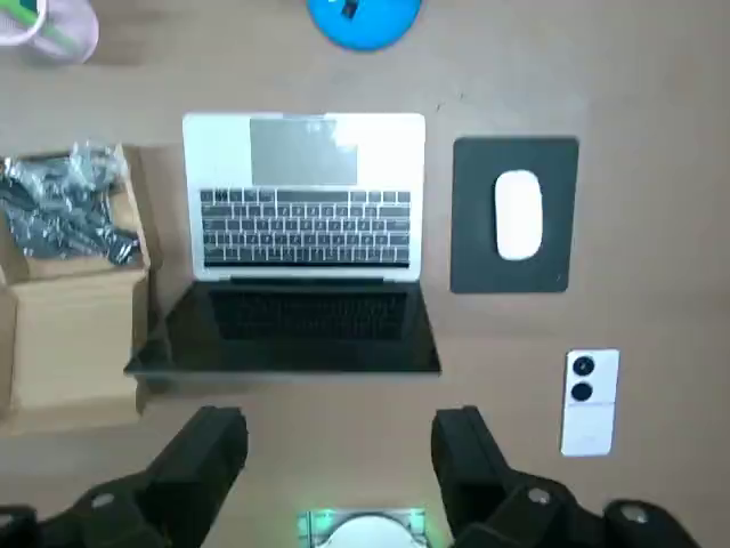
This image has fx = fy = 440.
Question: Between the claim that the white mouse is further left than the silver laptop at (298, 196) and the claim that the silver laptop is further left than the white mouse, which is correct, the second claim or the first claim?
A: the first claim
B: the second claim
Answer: B

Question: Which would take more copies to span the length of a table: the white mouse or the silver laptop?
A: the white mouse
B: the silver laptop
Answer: A

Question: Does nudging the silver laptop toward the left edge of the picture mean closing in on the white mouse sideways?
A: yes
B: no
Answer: B

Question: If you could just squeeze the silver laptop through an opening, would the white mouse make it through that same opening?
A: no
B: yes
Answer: B

